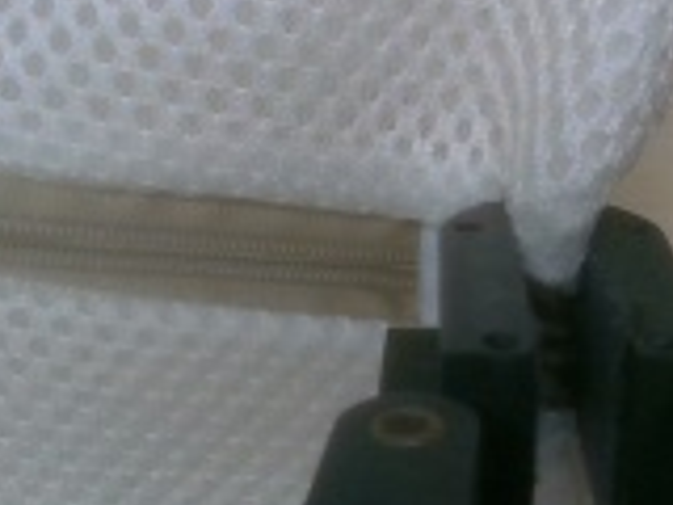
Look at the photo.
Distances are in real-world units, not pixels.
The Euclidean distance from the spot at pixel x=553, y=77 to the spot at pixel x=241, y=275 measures five centimetres.
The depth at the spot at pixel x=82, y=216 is twelve centimetres.
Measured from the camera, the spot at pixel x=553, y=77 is ten centimetres away.
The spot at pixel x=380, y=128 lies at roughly eleven centimetres from the camera.
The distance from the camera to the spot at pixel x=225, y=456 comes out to twelve centimetres.
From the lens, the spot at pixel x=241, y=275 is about twelve centimetres away.
